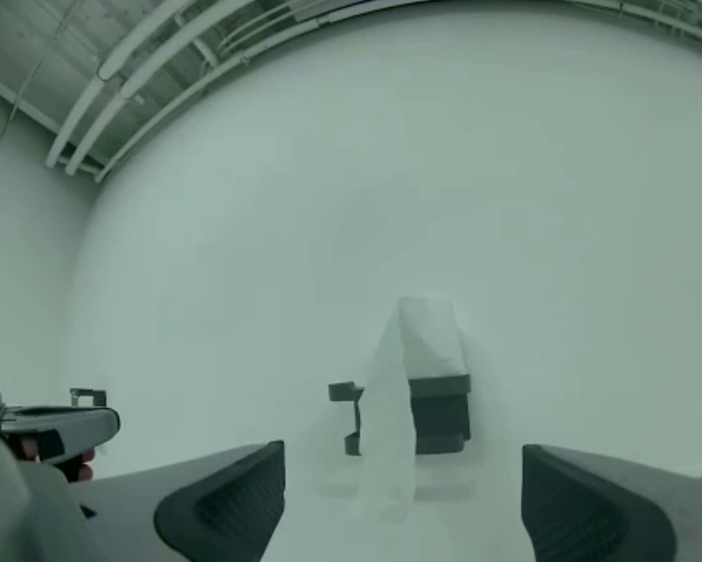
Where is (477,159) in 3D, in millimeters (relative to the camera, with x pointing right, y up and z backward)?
(236, 246, -436)

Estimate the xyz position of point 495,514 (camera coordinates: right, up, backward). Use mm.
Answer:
(201, -342, -231)

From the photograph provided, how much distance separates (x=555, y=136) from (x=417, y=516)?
30.15 inches

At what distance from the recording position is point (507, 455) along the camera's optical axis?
0.258 metres

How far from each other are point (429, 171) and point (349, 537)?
0.689 m

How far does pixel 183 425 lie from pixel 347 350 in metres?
0.468

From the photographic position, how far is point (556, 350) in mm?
279

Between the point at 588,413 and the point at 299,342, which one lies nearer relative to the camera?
the point at 588,413

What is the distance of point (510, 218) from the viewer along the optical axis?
1.223ft

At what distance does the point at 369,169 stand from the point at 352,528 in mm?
679

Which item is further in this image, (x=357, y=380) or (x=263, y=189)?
(x=263, y=189)

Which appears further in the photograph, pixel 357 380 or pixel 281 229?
pixel 281 229

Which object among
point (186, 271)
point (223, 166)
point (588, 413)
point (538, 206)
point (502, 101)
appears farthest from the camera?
point (223, 166)

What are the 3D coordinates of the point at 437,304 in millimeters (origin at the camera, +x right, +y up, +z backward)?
(132, -34, -369)

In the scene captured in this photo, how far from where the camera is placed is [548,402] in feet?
0.855

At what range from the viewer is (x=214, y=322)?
53.8 centimetres

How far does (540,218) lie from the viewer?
13.92 inches

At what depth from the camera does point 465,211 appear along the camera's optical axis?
0.406 metres

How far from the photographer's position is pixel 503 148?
16.77 inches

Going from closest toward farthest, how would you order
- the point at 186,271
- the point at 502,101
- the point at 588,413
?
the point at 588,413
the point at 502,101
the point at 186,271

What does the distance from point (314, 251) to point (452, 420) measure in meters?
0.383

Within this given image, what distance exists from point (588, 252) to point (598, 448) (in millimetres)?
317

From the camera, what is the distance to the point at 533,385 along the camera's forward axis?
0.277 m
